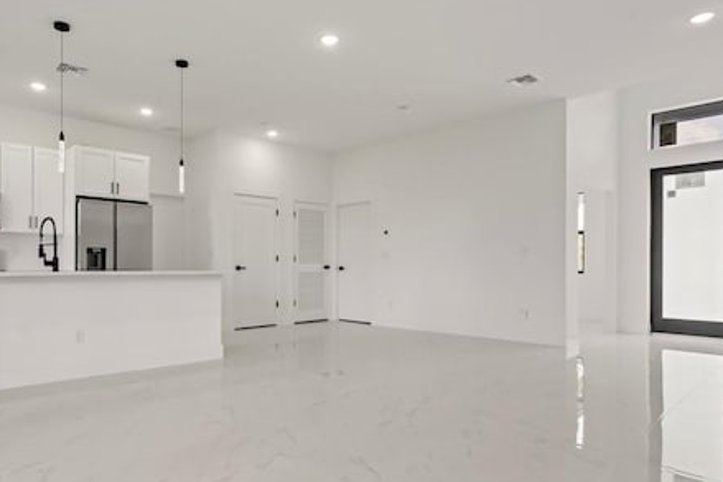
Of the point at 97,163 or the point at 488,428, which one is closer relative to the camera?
the point at 488,428

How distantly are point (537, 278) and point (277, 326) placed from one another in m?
3.70

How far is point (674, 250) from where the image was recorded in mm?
7427

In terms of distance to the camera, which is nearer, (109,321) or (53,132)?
(109,321)

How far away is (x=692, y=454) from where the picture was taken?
2744 millimetres

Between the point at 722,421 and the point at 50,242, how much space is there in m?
6.47

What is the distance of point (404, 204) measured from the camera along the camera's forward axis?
7.71 meters

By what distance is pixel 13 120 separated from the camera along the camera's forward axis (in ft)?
18.5

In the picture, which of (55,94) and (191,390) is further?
(55,94)

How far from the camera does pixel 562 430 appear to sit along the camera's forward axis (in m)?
3.06

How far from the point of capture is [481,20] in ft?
13.6

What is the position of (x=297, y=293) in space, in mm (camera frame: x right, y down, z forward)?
(-1067, 862, 7936)

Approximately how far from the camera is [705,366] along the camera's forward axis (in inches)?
205

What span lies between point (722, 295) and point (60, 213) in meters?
8.42

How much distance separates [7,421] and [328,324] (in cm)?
542

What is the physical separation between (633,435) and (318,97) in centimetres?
443

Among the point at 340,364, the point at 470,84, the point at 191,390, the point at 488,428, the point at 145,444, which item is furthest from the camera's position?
the point at 470,84

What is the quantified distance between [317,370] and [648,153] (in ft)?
19.4

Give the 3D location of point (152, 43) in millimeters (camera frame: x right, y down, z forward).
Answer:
(-1817, -1699, 4216)

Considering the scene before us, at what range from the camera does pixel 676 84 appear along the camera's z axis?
24.3 ft

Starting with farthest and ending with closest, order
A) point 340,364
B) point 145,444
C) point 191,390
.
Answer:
point 340,364, point 191,390, point 145,444

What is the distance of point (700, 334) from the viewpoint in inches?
282

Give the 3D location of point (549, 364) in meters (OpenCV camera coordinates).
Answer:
(1.81, 1.23, 5.09)
